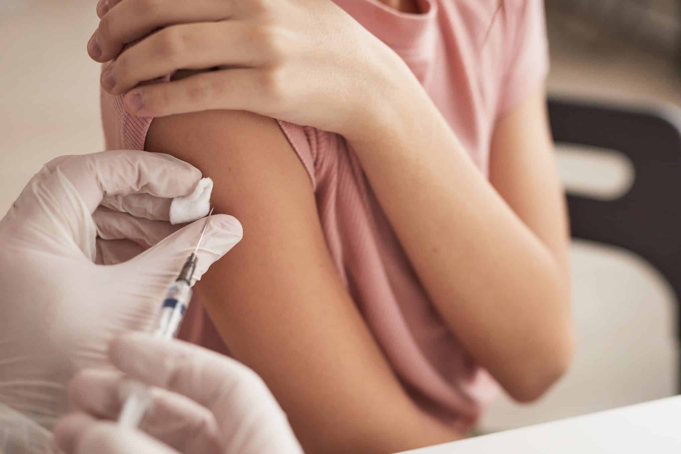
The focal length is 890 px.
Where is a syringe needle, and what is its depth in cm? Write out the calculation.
Pixel: (204, 231)
Endpoints: (195, 253), (211, 208)
Apparent size = √((211 − 195)² + (253 − 208)²) = 48 px
Actual size ≈ 2.3 cm
Distance = focal length × actual size / apparent size = 890 × 2.3 / 48 = 42.6 cm
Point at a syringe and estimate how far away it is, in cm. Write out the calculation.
Pixel: (163, 331)
Endpoints: (126, 425), (210, 211)
Apparent size = √((210 − 126)² + (425 − 211)²) = 230 px
Actual size ≈ 10.1 cm
Distance = focal length × actual size / apparent size = 890 × 10.1 / 230 = 39.1 cm
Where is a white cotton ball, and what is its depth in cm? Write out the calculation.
Pixel: (192, 204)
Endpoints: (171, 223), (212, 184)
Apparent size = √((212 − 171)² + (223 − 184)²) = 57 px
Actual size ≈ 2.7 cm
Distance = focal length × actual size / apparent size = 890 × 2.7 / 57 = 42.2 cm
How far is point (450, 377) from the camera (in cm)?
56.5
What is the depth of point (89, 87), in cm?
45.9
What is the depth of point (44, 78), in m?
0.46
